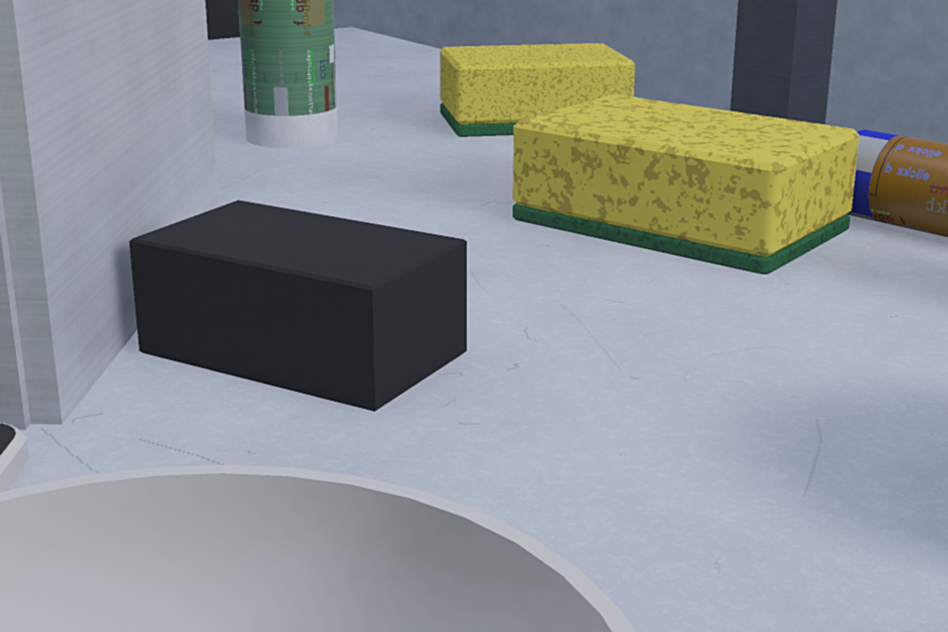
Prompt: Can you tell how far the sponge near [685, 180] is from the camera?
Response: 44.8 cm

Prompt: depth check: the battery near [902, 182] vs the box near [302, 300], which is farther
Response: The battery

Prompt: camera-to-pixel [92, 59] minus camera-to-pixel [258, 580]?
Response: 13.0 cm

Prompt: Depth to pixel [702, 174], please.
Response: 44.4 cm

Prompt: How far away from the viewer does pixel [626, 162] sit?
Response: 46.1 cm

